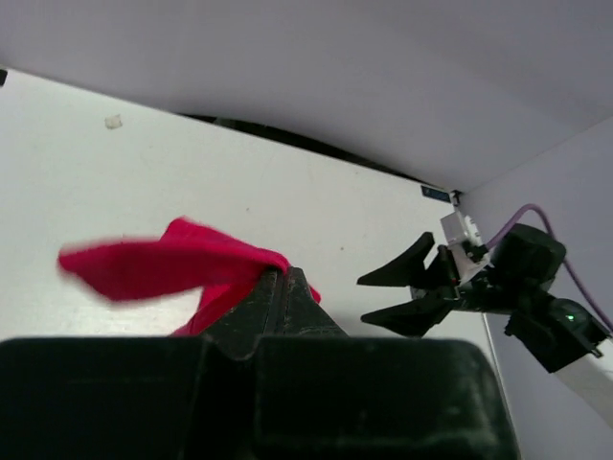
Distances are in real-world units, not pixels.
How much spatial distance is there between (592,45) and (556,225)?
37.7cm

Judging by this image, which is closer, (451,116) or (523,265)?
(523,265)

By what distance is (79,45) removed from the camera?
565 mm

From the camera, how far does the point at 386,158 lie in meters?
0.920

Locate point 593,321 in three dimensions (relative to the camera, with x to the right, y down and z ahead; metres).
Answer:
(0.339, 0.101, 0.428)

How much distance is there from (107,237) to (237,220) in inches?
8.27

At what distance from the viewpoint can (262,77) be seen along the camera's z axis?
68.1 centimetres

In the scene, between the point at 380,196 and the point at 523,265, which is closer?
the point at 523,265

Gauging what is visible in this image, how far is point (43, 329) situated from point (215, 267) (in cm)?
44.4

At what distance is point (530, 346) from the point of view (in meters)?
0.430

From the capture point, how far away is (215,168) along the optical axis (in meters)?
0.686

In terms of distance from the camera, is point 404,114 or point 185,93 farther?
point 404,114

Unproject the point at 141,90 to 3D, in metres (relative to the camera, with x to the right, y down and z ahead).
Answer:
(-0.280, -0.254, 0.661)

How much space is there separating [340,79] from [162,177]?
365mm

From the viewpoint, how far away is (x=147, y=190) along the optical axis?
23.92 inches

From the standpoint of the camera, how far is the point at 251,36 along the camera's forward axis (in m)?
0.596

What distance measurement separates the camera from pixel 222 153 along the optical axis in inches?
27.83

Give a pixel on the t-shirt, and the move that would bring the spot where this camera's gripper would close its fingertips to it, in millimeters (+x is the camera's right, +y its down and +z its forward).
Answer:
(154, 266), offset (-55, -3, 8)
